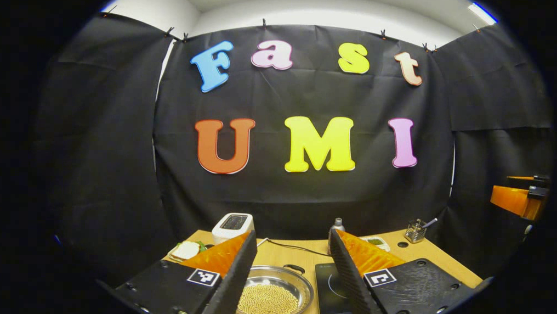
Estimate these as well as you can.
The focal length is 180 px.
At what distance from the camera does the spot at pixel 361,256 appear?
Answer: 8.0 centimeters
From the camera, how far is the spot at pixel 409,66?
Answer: 66.0 centimeters
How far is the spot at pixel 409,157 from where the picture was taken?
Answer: 69.9 centimeters
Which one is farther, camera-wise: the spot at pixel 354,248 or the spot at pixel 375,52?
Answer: The spot at pixel 375,52
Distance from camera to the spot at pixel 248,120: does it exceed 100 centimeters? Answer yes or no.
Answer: No
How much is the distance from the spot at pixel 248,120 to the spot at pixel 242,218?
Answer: 46.4 centimeters
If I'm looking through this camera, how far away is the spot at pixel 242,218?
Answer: 65.0 centimeters
